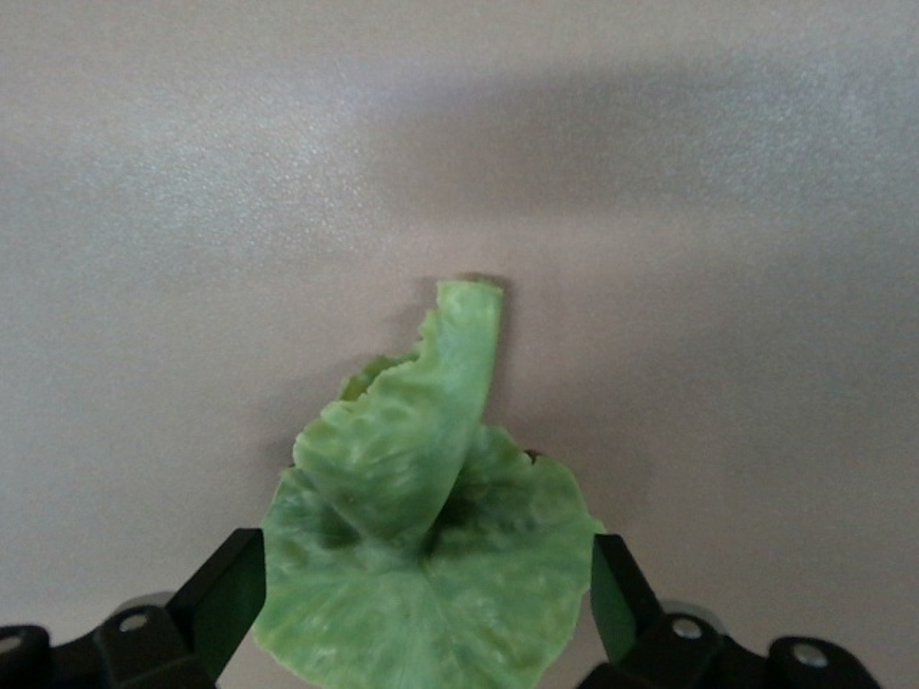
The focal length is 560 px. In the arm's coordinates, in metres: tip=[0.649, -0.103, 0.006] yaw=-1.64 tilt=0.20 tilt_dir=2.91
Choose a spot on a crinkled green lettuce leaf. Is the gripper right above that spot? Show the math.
Crinkled green lettuce leaf: pixel (428, 549)
Going straight down, the gripper lands at: (429, 561)
Error right in the image ≈ 0.000 m
Error up in the image ≈ 0.008 m
Image right, in the arm's axes = (cos(yaw), sin(yaw)) = (cos(-1.64), sin(-1.64)) = (-0.069, -0.998)
Image up, in the arm's axes = (-sin(yaw), cos(yaw)) = (0.998, -0.069)
Move = error right · image right + error up · image up = 0.000 · (-0.069, -0.998) + 0.008 · (0.998, -0.069) = (0.008, -0.001) m
Target = tip + move = (0.649, -0.103) + (0.008, -0.001) = (0.657, -0.104) m
Length of the move = √(0.008² + (-0.001)²) = 0.008 m
Lined up (within 0.02 m)? 0.008 < 0.02, so yes
